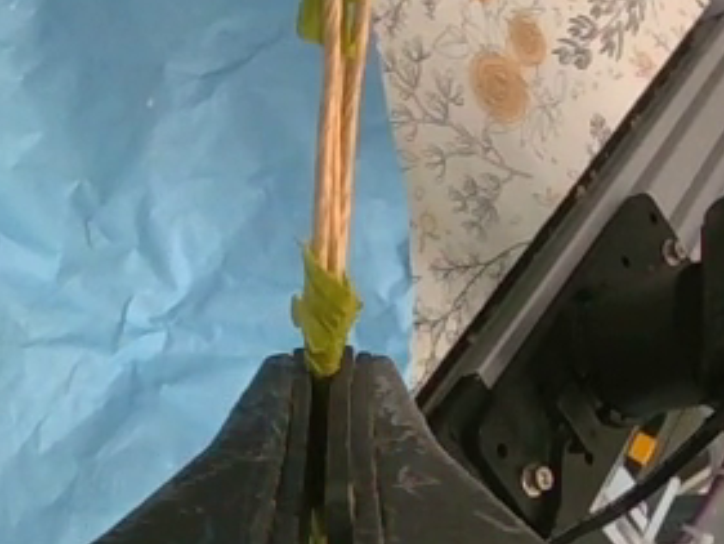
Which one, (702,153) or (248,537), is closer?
(248,537)

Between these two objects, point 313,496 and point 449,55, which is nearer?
point 313,496

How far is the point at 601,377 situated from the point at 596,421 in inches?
0.82

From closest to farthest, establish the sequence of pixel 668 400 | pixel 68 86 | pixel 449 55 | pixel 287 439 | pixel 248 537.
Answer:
1. pixel 248 537
2. pixel 287 439
3. pixel 68 86
4. pixel 668 400
5. pixel 449 55

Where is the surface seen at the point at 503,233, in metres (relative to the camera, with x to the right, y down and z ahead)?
(0.065, -0.018, 0.513)

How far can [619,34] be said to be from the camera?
0.620 meters

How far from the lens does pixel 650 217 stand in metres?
0.573

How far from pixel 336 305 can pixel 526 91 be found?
0.443 meters

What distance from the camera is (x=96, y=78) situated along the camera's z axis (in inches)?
14.47

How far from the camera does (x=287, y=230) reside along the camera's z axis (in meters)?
0.376

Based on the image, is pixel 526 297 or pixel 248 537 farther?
pixel 526 297

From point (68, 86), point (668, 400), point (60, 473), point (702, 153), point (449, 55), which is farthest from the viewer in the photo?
point (702, 153)

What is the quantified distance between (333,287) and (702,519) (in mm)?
469

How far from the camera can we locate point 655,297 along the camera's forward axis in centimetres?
47.7

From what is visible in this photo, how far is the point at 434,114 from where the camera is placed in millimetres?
502

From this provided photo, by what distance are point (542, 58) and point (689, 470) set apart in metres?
0.219

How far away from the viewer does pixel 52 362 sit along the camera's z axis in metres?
0.344

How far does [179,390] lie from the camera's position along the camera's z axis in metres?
0.360

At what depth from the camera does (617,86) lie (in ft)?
1.992

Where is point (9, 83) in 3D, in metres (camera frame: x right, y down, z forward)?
(-0.115, -0.062, 0.359)

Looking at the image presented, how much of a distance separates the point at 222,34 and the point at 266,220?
6.7 cm

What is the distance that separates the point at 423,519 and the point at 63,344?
0.278 meters

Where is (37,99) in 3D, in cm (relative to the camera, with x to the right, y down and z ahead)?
(-10.7, -5.7, 36.3)
